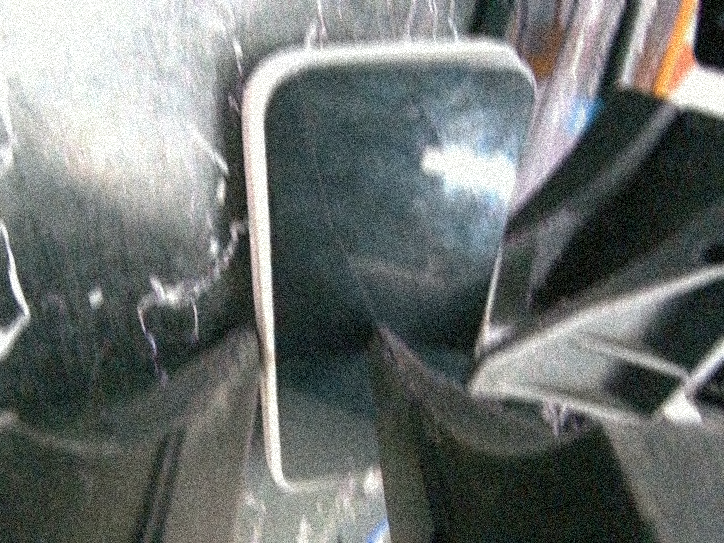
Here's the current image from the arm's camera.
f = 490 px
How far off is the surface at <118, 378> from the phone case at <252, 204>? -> 53 mm
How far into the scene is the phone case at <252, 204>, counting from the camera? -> 116 mm
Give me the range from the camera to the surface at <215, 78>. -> 103 mm
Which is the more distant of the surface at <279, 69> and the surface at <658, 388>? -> The surface at <658, 388>
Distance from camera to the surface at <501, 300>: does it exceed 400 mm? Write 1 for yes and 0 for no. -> 0
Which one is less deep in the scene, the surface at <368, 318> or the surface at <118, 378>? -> The surface at <118, 378>
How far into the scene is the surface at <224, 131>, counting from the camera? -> 110 mm
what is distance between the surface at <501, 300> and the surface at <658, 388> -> 58 mm
